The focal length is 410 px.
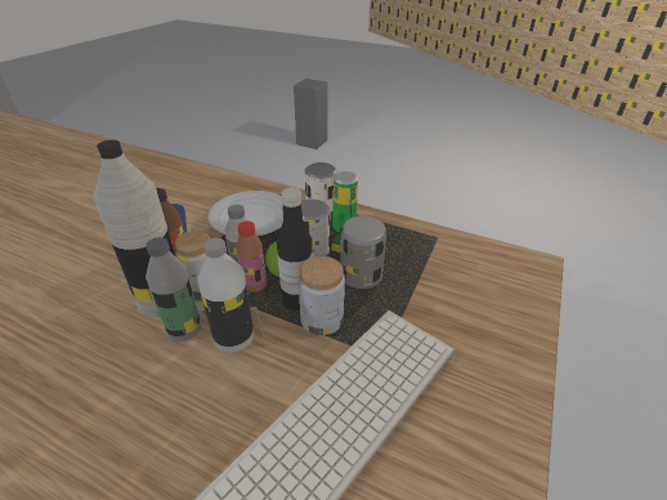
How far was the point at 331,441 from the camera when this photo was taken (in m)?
0.555

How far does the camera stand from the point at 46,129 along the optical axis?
1.385 m

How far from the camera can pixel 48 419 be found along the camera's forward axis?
0.595 meters

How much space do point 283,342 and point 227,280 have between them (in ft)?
0.552

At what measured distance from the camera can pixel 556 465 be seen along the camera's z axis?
1.138 metres

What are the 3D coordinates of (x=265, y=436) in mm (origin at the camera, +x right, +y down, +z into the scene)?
(-92, 251, 563)

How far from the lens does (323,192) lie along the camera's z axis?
95.0 centimetres

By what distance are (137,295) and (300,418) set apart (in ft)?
1.183

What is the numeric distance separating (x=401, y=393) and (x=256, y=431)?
21.3 cm

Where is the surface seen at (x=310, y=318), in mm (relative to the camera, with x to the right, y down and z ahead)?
(-38, 114, 689)

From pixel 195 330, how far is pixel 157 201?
0.735 feet

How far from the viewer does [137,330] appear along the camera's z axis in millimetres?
722

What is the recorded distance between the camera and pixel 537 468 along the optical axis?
1.802 ft

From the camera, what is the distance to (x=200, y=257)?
0.680m

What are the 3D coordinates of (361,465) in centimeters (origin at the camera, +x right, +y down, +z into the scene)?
(3.5, 27.6, 53.4)

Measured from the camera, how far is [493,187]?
230.0 centimetres

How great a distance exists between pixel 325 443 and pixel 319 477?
41 mm
